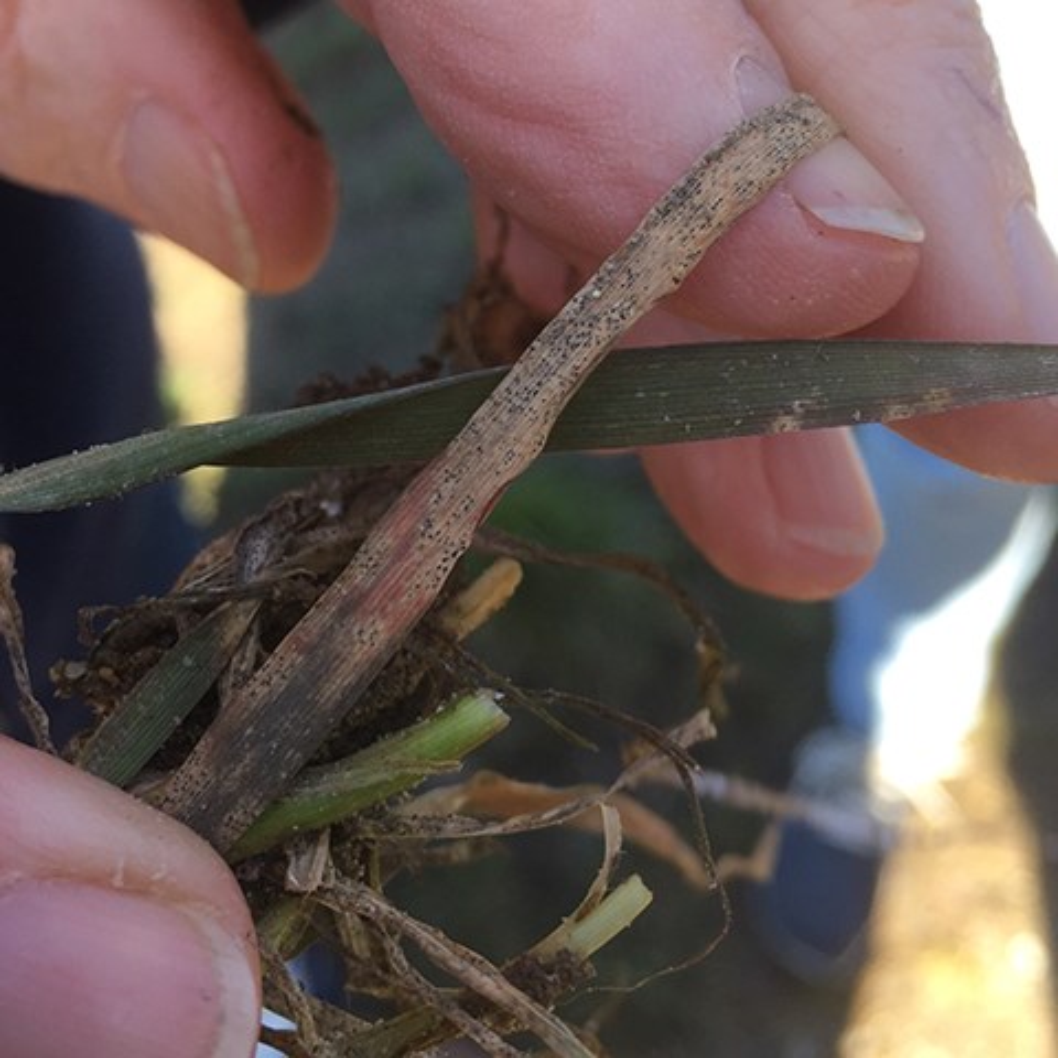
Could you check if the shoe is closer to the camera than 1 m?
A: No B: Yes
A
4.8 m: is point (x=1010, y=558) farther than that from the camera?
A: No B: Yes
A
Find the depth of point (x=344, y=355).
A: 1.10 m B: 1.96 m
B
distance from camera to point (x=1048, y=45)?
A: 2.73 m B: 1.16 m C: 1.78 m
C
